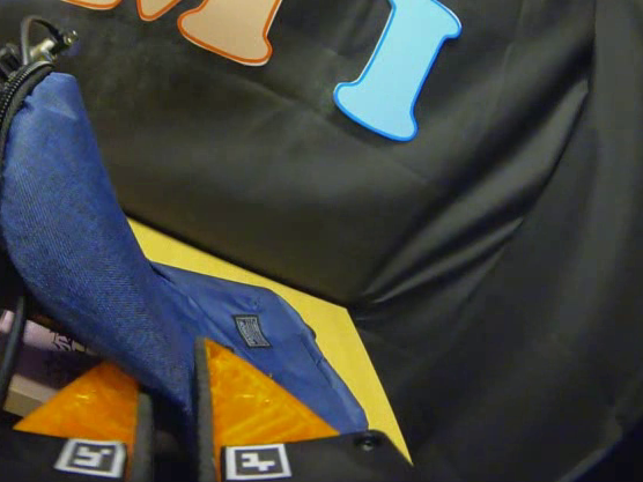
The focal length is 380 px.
- please estimate depth for pixel (x=430, y=13)
- 53.2 cm
- Please report the distance between the lens and pixel (x=271, y=142).
- 56.2 cm
- What's the camera depth reading for pixel (x=90, y=398)?
- 8.3 cm
- Which object has the greater depth, pixel (x=126, y=346) or pixel (x=453, y=345)?
- Pixel (x=453, y=345)
- How far from the camera would you say pixel (x=206, y=88) is?
- 48.7 cm
- Distance of pixel (x=319, y=57) from the lens?
- 51.1 cm
- What is the Euclidean distance between pixel (x=206, y=88) and pixel (x=453, y=345)?
- 88.9 cm
- Taking depth into account, what's the distance between pixel (x=319, y=57) and pixel (x=430, y=13)?
- 25.4 cm
